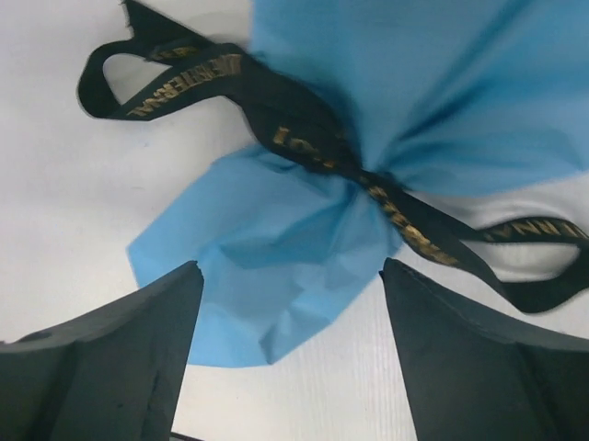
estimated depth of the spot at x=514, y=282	7.8 inches.
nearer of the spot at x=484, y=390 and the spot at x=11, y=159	The spot at x=484, y=390.
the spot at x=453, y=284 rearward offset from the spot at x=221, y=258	1.6 inches.
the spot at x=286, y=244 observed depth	6.9 inches.
